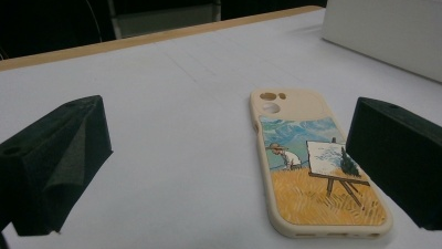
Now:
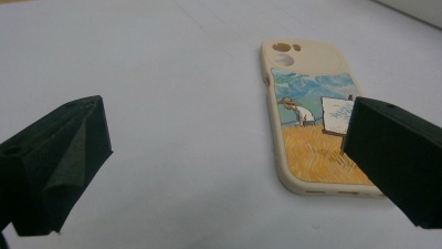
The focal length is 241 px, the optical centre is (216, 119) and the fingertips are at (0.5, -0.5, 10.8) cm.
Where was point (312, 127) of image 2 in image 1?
[299, 170]
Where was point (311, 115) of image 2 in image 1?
[297, 159]
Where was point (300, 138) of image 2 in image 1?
[288, 182]
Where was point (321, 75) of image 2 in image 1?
[305, 121]
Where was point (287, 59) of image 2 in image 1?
[274, 107]
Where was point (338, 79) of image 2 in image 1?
[322, 123]
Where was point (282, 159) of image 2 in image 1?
[272, 203]
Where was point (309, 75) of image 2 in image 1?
[295, 121]
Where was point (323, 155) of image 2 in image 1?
[310, 197]
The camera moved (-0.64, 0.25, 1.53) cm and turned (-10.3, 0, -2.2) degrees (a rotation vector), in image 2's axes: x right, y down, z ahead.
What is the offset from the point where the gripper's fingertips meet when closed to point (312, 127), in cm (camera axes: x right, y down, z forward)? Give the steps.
In image 1: (299, 170)
Lens distortion: small
Without the rotation = (299, 170) rotated by (10.3, 0, 2.2) degrees = (296, 129)
Disparity in x = 296 - 312 = -16 px
Pixels from centre = 296 - 216 = 80 px
Depth = (focal length × move right - pixels from centre × move ahead) / disparity = (241 × (-0.64) - 80 × 1.53) / (-16) = (-154.24 - 122.4) / (-16) = -276.64 / (-16) = 17.3 cm
Right of the camera = (x - centre x) × depth / focal length = (312 - 216) × 17.3 / 241 = 6.9 cm
Down from the camera = (y - centre y) × depth / focal length = (127 - 119) × 17.3 / 241 = 0.6 cm
Offset = (right, down, depth) - fingertips = (6.9, 0.6, 17.3) - (0.5, -0.5, 10.8) = (6.4, 1.1, 6.5) cm
Between the fingers? no
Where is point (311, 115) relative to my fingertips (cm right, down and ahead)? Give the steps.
In image 1: (297, 159)
Lens distortion: small
Without the rotation = (297, 159) rotated by (10.3, 0, 2.2) degrees = (295, 118)
Disparity in x = 295 - 311 = -16 px
Pixels from centre = 295 - 216 = 79 px
Depth = (focal length × move right - pixels from centre × move ahead) / disparity = (241 × (-0.64) - 79 × 1.53) / (-16) = (-154.24 - 120.87) / (-16) = -275.11 / (-16) = 17.2 cm
Right of the camera = (x - centre x) × depth / focal length = (311 - 216) × 17.2 / 241 = 6.8 cm
Down from the camera = (y - centre y) × depth / focal length = (115 - 119) × 17.2 / 241 = -0.3 cm
Offset = (right, down, depth) - fingertips = (6.8, -0.3, 17.2) - (0.5, -0.5, 10.8) = (6.3, 0.2, 6.4) cm
Between the fingers? no
